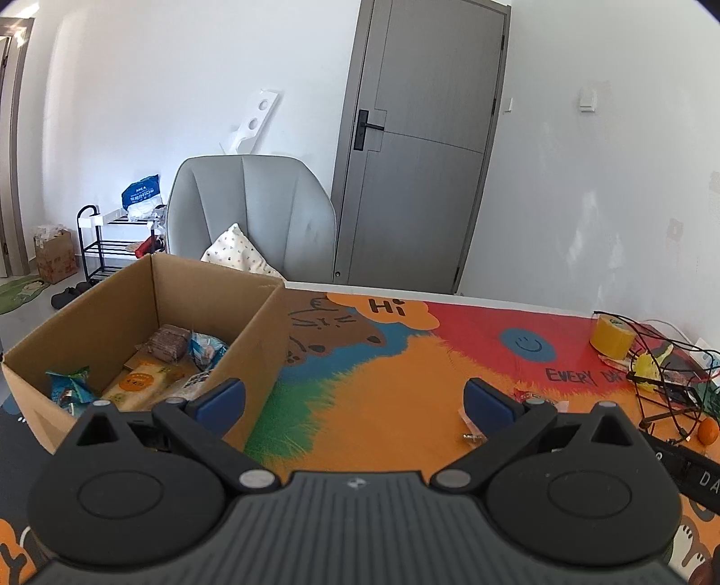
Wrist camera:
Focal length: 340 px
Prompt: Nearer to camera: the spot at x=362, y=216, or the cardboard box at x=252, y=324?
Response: the cardboard box at x=252, y=324

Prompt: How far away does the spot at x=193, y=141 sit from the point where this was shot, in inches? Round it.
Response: 63 in

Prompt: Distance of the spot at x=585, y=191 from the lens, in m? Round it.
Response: 0.95 m

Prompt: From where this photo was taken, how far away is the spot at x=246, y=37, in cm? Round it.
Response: 134 cm

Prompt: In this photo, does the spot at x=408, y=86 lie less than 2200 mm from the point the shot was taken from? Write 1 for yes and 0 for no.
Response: 1

